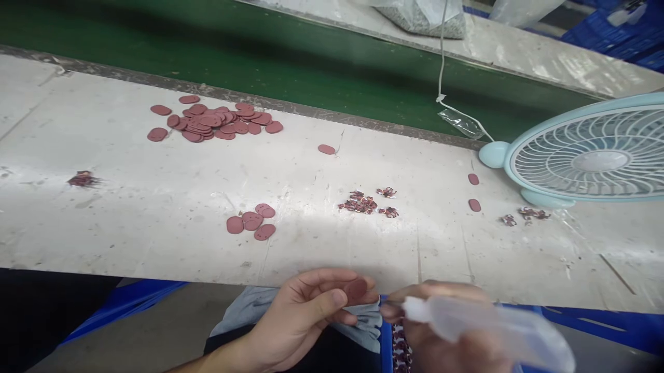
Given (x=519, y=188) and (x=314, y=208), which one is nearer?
(x=314, y=208)

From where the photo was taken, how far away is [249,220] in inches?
9.96

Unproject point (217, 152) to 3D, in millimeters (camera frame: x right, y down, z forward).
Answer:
(-194, -90, 288)

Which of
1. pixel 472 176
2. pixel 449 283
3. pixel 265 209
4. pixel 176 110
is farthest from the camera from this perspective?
pixel 472 176

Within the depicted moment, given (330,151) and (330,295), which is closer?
(330,295)

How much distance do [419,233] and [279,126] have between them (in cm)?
37.9

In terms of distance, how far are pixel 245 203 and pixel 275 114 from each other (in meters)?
0.239

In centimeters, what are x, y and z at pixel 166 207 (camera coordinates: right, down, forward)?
(-25.0, 3.5, 25.2)

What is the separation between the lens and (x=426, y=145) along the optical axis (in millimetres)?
370

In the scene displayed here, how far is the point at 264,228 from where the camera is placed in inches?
10.11

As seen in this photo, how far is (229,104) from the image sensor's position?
31.3 cm

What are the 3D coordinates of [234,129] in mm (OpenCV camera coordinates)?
(-171, -148, 298)

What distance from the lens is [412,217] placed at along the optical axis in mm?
308

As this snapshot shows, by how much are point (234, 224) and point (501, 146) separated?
0.552 m

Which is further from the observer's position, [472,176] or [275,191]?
[472,176]

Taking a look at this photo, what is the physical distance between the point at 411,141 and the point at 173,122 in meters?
0.462

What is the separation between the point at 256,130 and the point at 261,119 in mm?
30

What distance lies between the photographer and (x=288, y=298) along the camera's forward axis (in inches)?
7.26

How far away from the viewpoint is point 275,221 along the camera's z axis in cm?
26.6

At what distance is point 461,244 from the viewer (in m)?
0.308

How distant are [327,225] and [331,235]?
0.90 inches

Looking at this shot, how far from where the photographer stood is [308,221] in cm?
27.4

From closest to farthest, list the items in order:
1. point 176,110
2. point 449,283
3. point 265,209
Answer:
point 449,283 < point 265,209 < point 176,110
